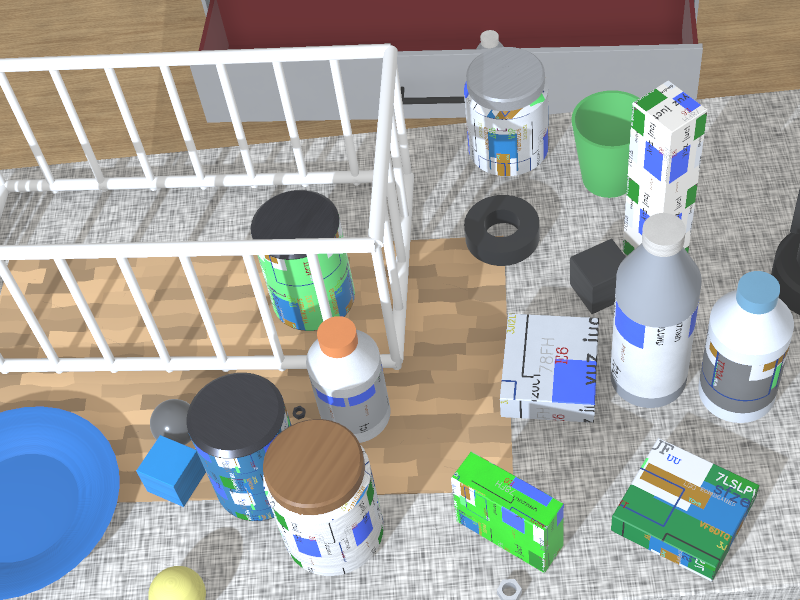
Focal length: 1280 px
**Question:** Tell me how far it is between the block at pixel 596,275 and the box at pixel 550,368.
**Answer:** approximately 9.6 centimeters

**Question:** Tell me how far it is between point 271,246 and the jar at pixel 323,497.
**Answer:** approximately 19.5 centimeters

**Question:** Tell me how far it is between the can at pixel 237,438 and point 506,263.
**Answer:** approximately 32.5 centimeters

